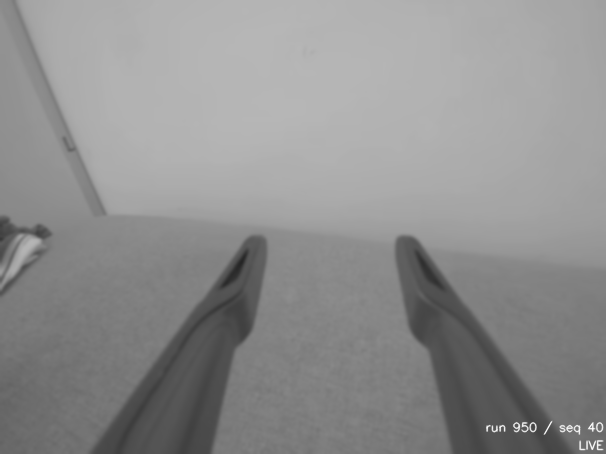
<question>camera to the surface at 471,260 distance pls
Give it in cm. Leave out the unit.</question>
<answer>40.1</answer>
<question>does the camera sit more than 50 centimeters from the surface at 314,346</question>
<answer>nope</answer>
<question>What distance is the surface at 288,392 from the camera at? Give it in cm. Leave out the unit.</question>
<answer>25.7</answer>
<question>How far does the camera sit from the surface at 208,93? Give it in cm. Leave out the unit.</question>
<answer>63.2</answer>
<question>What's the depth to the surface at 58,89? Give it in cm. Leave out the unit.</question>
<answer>77.7</answer>
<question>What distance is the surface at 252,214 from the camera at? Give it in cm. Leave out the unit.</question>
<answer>73.0</answer>
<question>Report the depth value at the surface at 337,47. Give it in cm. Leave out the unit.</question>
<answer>50.5</answer>
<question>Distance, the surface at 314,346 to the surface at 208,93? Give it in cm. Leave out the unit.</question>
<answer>53.3</answer>
